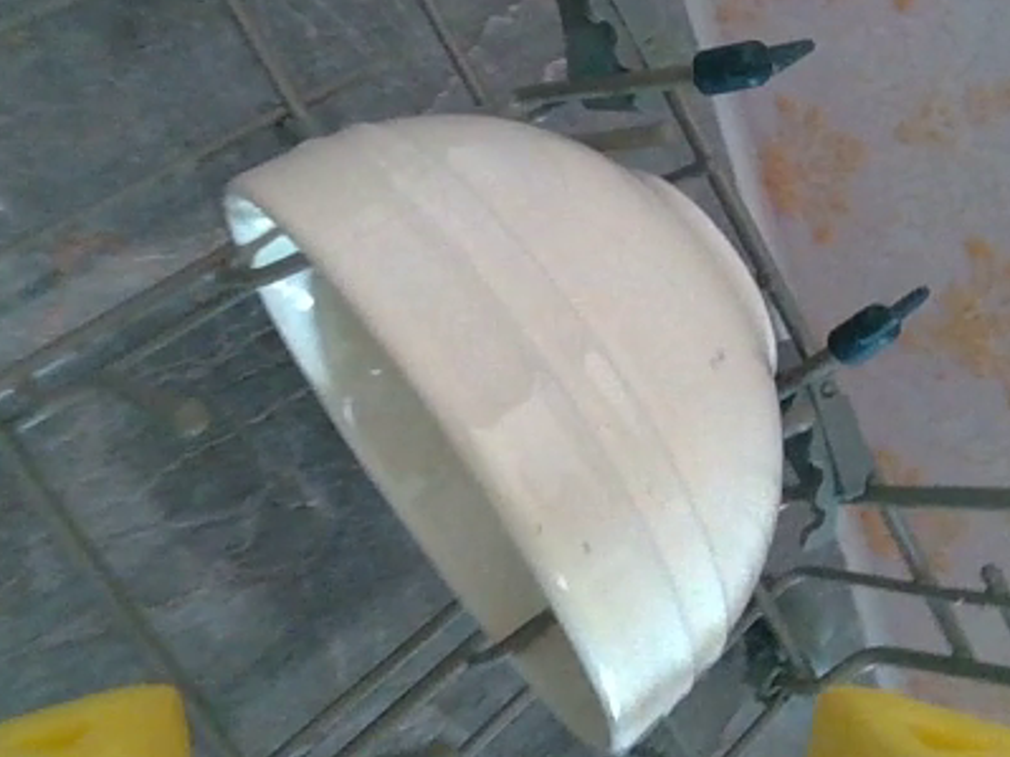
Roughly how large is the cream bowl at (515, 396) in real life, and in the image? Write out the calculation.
True span ≈ 9.1 cm
Edges: (391, 122), (728, 640)
Apparent span = √((728 - 391)² + (640 - 122)²) = 618 px
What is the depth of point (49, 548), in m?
0.22
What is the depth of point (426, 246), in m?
0.13
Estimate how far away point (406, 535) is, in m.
0.26
